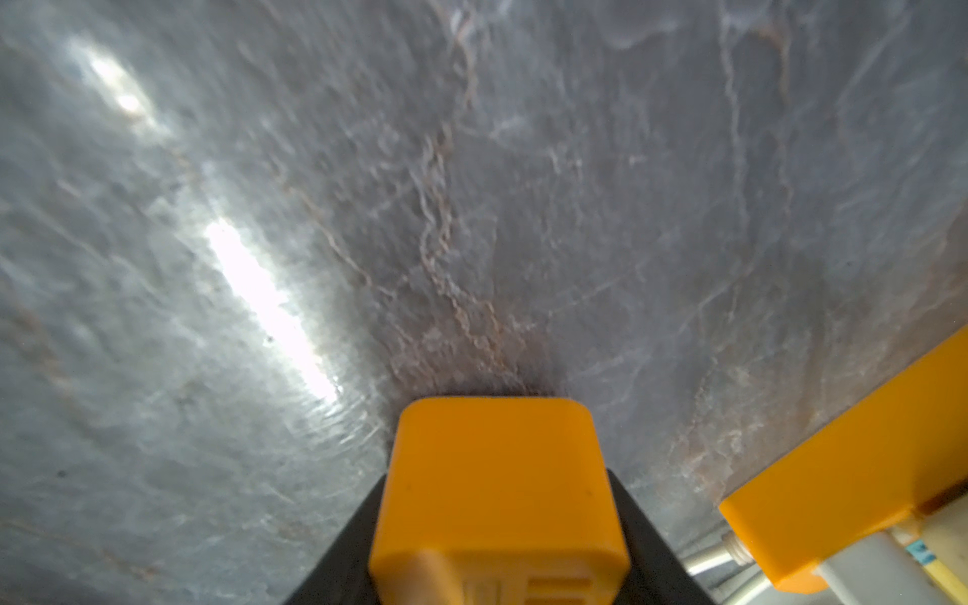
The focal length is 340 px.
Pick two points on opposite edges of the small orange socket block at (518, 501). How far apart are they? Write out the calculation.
Real size ≈ 4.6 cm
Opposite edges: (382, 501), (613, 501)
Apparent size = 613 - 382 = 231 px
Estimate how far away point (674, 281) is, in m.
0.081
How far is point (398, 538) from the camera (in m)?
0.060
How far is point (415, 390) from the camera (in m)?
0.083
